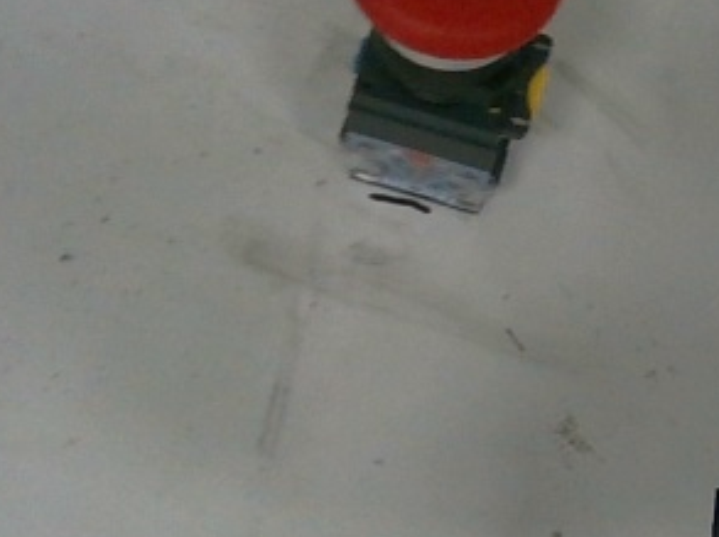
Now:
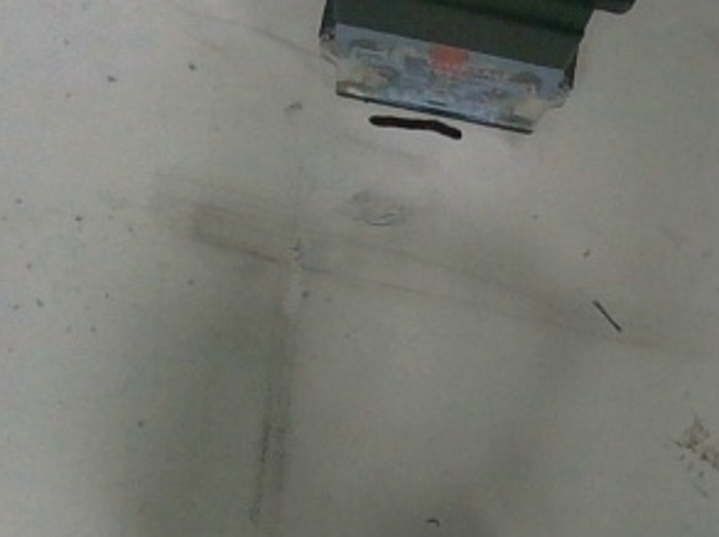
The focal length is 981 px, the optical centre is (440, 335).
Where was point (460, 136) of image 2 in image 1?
[429, 211]
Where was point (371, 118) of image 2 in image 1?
[370, 195]
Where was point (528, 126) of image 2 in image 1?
[476, 209]
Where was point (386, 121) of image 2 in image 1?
[380, 197]
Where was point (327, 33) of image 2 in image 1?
[344, 136]
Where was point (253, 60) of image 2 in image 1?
[298, 150]
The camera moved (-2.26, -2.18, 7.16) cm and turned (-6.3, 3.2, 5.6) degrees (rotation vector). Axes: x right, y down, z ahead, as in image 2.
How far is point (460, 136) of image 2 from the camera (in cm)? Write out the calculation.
In image 1: (429, 211)
Lens distortion: small
Without the rotation = (429, 211) rotated by (6.3, -3.2, -5.6) degrees = (356, 104)
Disparity in x = 356 − 460 = -104 px
Pixels from centre = 356 − 440 = -84 px
Depth = (focal length × move right − pixels from centre × move ahead) ÷ disparity = (981 × (-2.26) − (-84) × 7.16) ÷ (-104) = (-2217.06 − (-601.44)) ÷ (-104) = -1615.62 ÷ (-104) = 15.5 cm
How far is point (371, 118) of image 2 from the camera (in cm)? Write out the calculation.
In image 1: (370, 195)
Lens distortion: small
Without the rotation = (370, 195) rotated by (6.3, -3.2, -5.6) degrees = (293, 92)
Disparity in x = 293 − 371 = -78 px
Pixels from centre = 293 − 440 = -147 px
Depth = (focal length × move right − pixels from centre × move ahead) ÷ disparity = (981 × (-2.26) − (-147) × 7.16) ÷ (-78) = (-2217.06 − (-1052.52)) ÷ (-78) = -1164.54 ÷ (-78) = 14.9 cm
